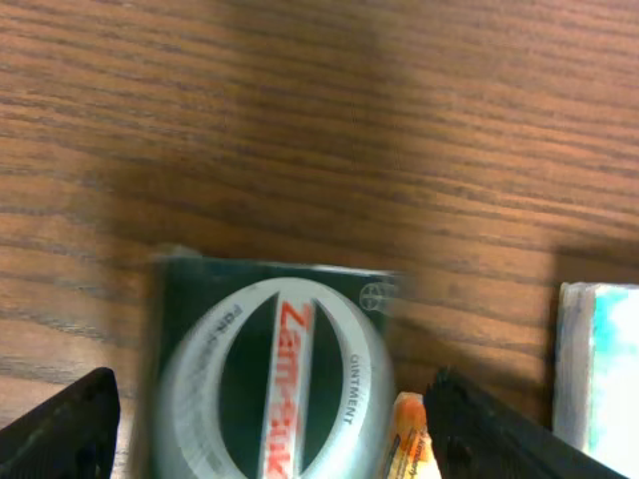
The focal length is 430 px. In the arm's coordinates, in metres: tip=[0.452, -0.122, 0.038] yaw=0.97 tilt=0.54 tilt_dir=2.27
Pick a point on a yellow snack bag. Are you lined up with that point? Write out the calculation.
Yellow snack bag: at (409, 458)
Going straight down, the gripper lands at: (259, 382)
Offset right in the image ≈ 0.043 m
Offset up in the image ≈ -0.024 m
Image right, in the arm's axes = (cos(yaw), sin(yaw)) = (cos(0.97), sin(0.97)) = (0.565, 0.825)
Image up, in the arm's axes = (-sin(yaw), cos(yaw)) = (-0.825, 0.565)
Move = offset right × image right + offset up × image up = 0.043 × (0.565, 0.825) + (-0.024) × (-0.825, 0.565) = (0.044, 0.022) m
New position = tip + move = (0.452, -0.122) + (0.044, 0.022) = (0.496, -0.100) m
Distance to move = √(0.044² + 0.022²) = 0.049 m
Lined up (within 0.02 m)? 0.049 ≥ 0.02, so no
